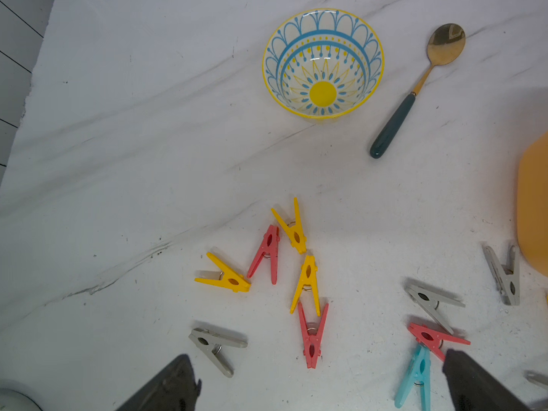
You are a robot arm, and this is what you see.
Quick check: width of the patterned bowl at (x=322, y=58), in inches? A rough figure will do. Just about 5 in.
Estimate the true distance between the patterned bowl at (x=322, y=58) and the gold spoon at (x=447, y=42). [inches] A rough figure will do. 6 in
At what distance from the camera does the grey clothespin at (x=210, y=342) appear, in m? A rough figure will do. It's roughly 0.24 m from the lens.
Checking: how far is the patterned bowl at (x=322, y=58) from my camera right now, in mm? About 295 mm.
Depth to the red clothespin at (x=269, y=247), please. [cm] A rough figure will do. 26 cm, roughly.
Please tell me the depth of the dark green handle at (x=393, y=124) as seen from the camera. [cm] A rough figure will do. 28 cm.
